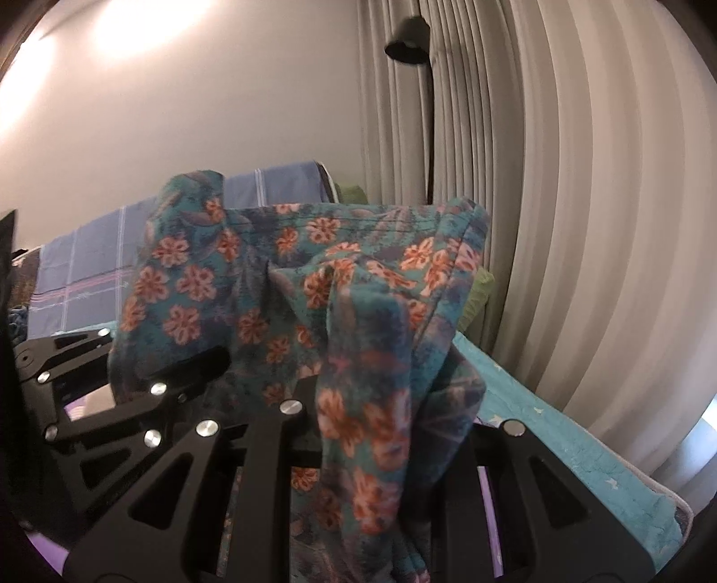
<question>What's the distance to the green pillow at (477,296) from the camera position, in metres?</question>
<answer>0.628 metres</answer>
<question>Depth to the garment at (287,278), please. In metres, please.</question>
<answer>0.127 metres</answer>
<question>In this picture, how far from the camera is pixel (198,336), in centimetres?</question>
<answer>11.5 centimetres</answer>
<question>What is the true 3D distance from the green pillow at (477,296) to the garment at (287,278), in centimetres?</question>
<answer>59.8 centimetres</answer>
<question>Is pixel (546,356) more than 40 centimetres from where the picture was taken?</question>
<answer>yes</answer>
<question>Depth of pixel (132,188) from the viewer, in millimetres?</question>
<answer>867 millimetres</answer>
